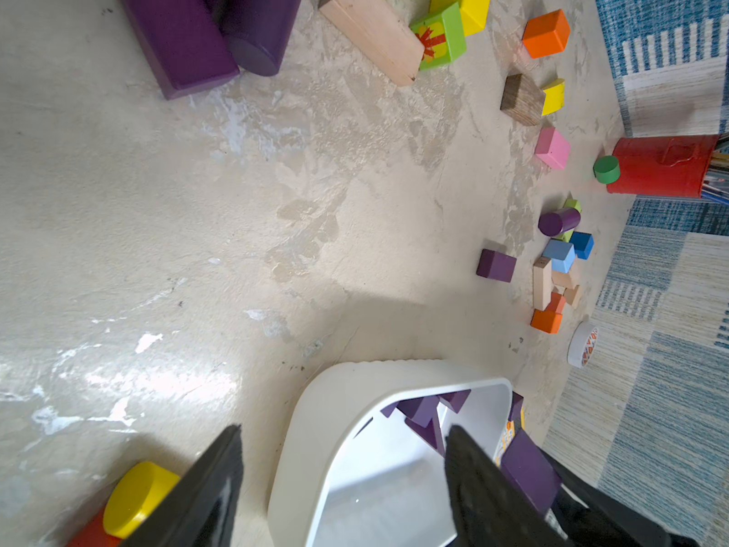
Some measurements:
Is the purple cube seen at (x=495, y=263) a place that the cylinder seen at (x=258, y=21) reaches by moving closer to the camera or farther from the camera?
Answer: farther
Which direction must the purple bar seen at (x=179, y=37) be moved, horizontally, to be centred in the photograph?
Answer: right
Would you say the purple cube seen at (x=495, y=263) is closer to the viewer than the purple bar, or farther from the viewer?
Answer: farther
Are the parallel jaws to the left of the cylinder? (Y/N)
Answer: N
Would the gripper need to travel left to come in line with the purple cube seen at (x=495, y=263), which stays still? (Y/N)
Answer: N
